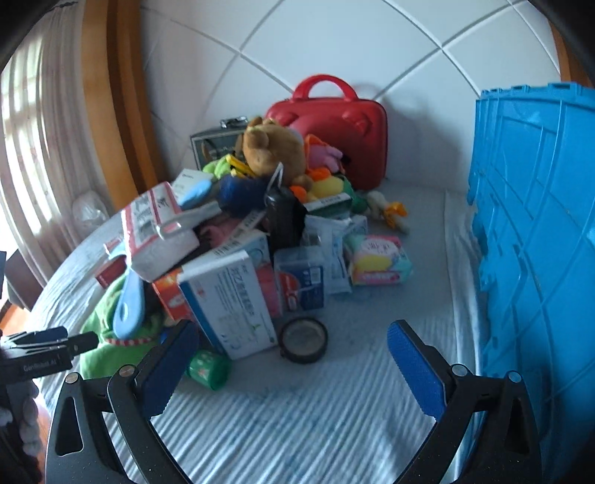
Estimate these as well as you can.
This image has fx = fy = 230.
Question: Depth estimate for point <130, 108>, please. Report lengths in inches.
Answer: It's roughly 22.3 inches from the lens.

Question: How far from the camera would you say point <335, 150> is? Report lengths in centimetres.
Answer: 40.2 centimetres or so.

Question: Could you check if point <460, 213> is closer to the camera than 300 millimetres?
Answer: No.

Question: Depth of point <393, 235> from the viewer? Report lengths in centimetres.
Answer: Roughly 37.4 centimetres.

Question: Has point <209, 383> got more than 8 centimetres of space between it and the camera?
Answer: Yes.

